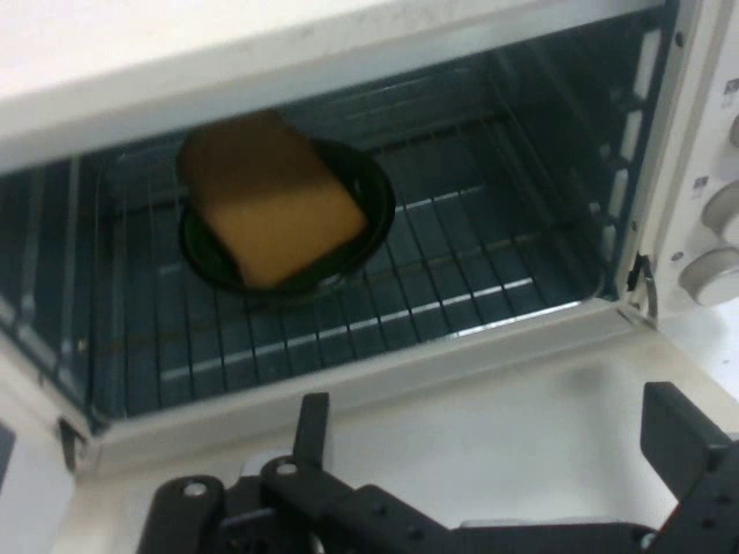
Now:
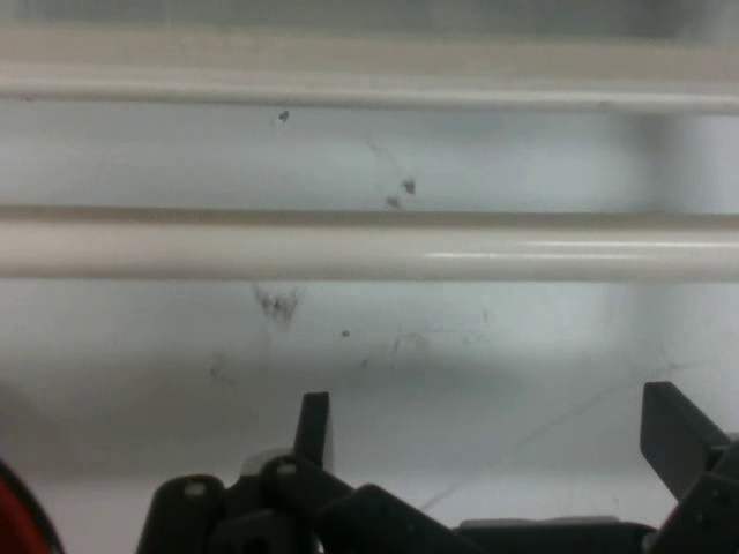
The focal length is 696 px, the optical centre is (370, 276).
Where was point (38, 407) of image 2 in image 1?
out of view
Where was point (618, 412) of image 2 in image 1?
out of view
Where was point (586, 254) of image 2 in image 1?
out of view
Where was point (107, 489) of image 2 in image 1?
out of view
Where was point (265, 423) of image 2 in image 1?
out of view
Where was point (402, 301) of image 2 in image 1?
out of view
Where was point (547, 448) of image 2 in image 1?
out of view
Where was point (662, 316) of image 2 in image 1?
out of view
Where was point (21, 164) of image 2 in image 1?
out of view
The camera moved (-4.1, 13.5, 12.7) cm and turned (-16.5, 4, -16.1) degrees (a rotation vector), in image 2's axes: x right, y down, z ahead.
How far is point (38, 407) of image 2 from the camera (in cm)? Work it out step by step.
Same point in image 1: out of view, so can't triangulate
Depth by eye ~ 28.3 cm
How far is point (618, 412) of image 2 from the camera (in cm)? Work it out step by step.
Same point in image 1: out of view, so can't triangulate
Depth by eye ~ 30.0 cm
